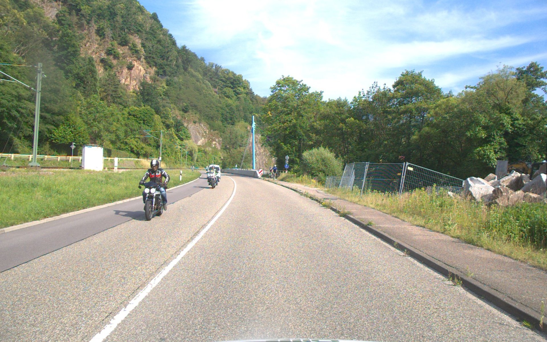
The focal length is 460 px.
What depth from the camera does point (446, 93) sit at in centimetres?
5440

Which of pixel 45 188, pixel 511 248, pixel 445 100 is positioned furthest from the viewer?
pixel 445 100

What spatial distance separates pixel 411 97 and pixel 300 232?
4584 cm

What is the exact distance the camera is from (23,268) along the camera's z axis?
695 cm

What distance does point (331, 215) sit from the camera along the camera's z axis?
15.6 meters

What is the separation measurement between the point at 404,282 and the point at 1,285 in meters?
5.27

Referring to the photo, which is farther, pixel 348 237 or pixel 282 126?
pixel 282 126

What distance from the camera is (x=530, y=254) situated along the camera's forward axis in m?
7.87

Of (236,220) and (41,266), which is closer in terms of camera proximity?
(41,266)

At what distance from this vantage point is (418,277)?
6604 millimetres

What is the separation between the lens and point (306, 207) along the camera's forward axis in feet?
61.3

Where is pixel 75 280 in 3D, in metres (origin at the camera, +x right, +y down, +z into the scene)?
(-2.75, 1.45, 6.25)

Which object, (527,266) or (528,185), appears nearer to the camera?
(527,266)

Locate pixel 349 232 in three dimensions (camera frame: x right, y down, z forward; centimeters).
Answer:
(178, 151, 1144)

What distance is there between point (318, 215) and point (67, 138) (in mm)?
59598

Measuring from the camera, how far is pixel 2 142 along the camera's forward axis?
183 ft

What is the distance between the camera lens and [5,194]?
51.4ft

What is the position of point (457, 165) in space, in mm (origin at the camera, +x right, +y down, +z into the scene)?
(19737, -271, 50695)

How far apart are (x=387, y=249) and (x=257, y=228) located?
12.5 ft

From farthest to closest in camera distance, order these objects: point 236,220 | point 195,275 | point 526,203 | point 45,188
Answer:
1. point 45,188
2. point 236,220
3. point 526,203
4. point 195,275

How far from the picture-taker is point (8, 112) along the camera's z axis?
47080 mm

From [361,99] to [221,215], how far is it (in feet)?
171

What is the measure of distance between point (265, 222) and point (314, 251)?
15.9 feet
